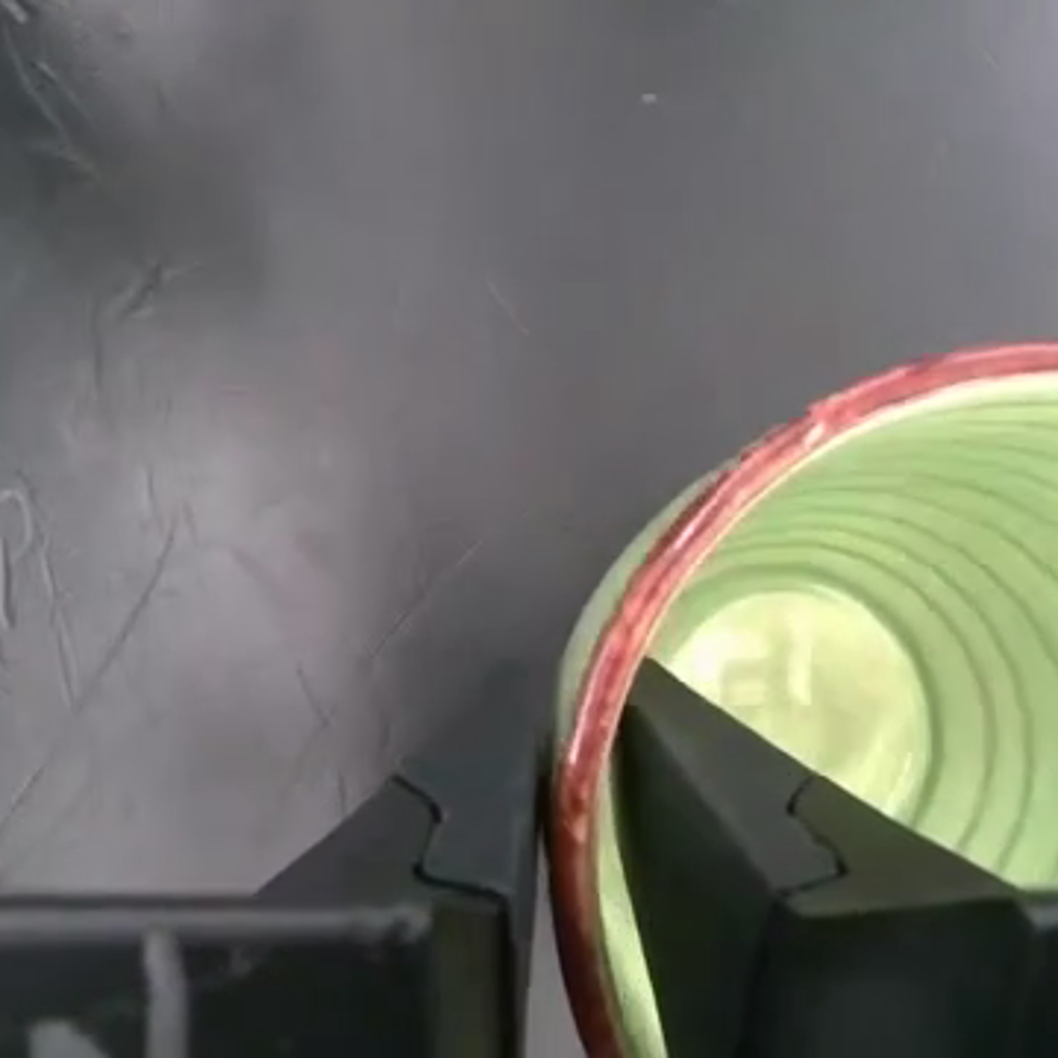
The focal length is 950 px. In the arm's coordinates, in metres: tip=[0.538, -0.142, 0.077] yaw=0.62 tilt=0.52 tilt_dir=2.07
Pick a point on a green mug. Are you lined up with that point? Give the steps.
Green mug: pixel (1041, 586)
Where the gripper would land: (516, 703)
Error right in the picture ≈ 0.075 m
Error up in the picture ≈ 0.017 m
Picture right, in the arm's axes = (cos(yaw), sin(yaw)) = (cos(0.62), sin(0.62)) = (0.814, 0.581)
Picture up, in the arm's axes = (-sin(yaw), cos(yaw)) = (-0.581, 0.814)
Move = error right × picture right + error up × picture up = 0.075 × (0.814, 0.581) + 0.017 × (-0.581, 0.814) = (0.051, 0.057) m
Target = tip + move = (0.538, -0.142) + (0.051, 0.057) = (0.589, -0.085) m
Distance to move = √(0.051² + 0.057²) = 0.076 m
Lined up (within 0.02 m)? 0.076 ≥ 0.02, so no
